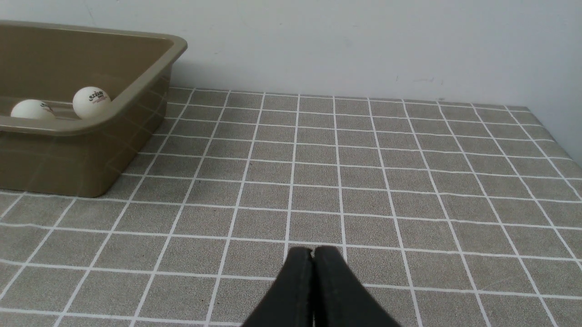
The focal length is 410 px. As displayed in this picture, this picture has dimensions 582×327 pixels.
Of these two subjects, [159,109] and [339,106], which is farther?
[339,106]

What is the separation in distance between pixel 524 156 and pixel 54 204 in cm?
49.2

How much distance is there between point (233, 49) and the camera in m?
0.547

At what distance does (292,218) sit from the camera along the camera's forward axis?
36.7 centimetres

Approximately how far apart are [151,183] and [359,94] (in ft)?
1.033

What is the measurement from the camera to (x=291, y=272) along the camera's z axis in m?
0.098

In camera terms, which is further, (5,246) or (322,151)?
(322,151)

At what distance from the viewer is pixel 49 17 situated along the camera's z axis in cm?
52.6

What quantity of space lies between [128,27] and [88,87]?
0.368ft

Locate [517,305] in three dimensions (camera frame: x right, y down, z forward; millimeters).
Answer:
(161, 99, 306)

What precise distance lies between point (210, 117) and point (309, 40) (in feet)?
0.536

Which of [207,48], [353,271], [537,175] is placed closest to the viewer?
[353,271]

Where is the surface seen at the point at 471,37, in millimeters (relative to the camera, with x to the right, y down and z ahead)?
(218, -170, 528)

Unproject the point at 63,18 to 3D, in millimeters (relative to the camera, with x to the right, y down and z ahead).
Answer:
(-301, -194, 527)

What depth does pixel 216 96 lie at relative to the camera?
1.840 feet

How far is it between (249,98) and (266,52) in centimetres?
6.5

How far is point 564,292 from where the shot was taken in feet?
1.045

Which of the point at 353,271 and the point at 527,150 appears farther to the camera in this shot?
the point at 527,150

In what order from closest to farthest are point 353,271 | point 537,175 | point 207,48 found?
point 353,271
point 537,175
point 207,48

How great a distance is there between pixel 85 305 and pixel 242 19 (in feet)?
1.244

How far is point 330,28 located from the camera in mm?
526

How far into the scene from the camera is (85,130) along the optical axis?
30.2cm

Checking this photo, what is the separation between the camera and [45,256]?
0.317m
